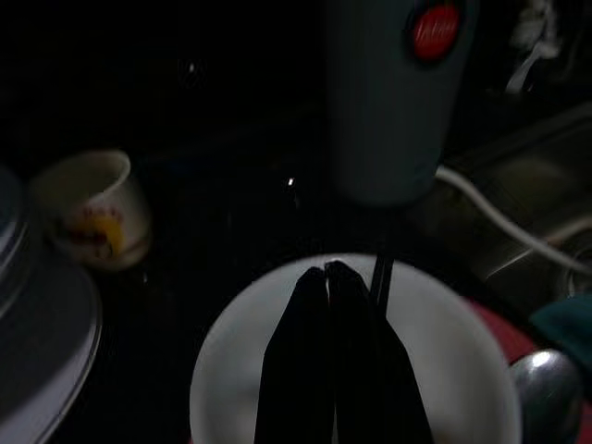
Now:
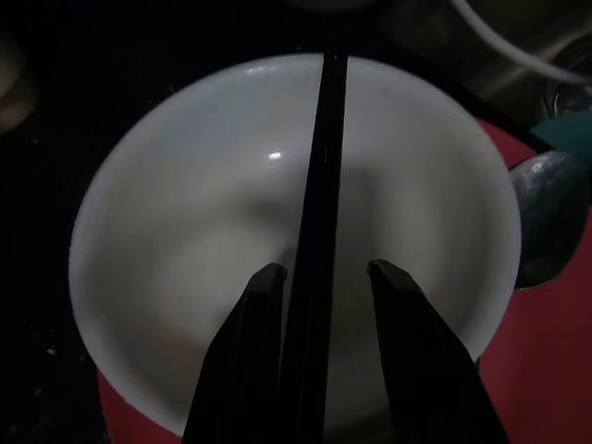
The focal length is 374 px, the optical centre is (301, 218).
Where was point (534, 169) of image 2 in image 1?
[533, 362]
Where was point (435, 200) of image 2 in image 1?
[455, 382]
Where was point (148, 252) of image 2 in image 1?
[239, 393]
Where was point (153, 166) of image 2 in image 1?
[249, 325]
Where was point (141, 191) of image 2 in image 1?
[240, 344]
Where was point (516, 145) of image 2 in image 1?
[519, 339]
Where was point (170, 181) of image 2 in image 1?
[258, 337]
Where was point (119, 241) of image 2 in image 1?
[223, 383]
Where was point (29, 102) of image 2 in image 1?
[147, 249]
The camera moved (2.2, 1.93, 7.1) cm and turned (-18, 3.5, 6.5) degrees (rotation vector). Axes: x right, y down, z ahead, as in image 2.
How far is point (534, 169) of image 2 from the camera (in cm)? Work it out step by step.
Same point in image 1: (533, 362)
Lens distortion: small
Corrected for the turn = (533, 362) rotated by (18, -3.5, -6.5) degrees = (498, 213)
Shift in y = 213 - 169 = 44 px
Pixels from centre = 213 - 218 = -5 px
Depth = (focal length * move down - pixels from centre * move ahead) / shift = (374 * 1.93 - (-5) * 7.1) / 44 = (721.82 - (-35.5)) / 44 = 757.32 / 44 = 17.2 cm
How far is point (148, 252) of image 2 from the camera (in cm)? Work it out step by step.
Same point in image 1: (239, 393)
Lens distortion: small
Corrected for the turn = (239, 393) rotated by (18, -3.5, -6.5) degrees = (234, 272)
Shift in x = 234 - 148 = 86 px
Pixels from centre = 234 - 301 = -67 px
Depth = (focal length * move right - pixels from centre * move ahead) / shift = (374 * 2.2 - (-67) * 7.1) / 86 = (822.8 - (-475.7)) / 86 = 1298.5 / 86 = 15.1 cm
